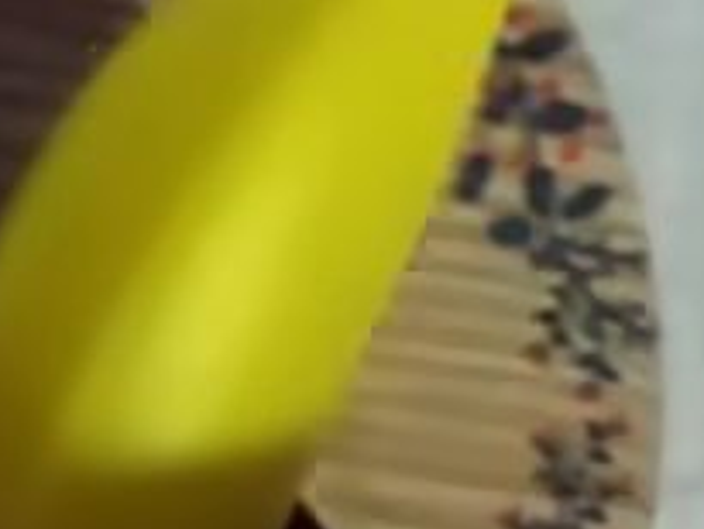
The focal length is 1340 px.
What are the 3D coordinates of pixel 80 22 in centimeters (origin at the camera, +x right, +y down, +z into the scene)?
(-3.6, -3.3, 17.5)

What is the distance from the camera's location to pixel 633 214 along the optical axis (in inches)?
9.02

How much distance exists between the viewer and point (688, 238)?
24.4cm

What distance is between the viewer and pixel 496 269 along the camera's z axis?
8.63 inches

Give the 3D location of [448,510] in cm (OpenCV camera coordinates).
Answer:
(1.7, 4.2, 22.9)

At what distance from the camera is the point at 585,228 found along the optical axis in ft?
0.739

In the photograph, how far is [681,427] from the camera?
0.840 feet

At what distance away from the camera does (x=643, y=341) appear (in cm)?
23.8

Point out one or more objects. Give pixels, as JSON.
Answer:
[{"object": "banana", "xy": [211, 300]}]

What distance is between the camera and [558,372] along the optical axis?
9.10 inches

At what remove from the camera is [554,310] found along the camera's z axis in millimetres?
227
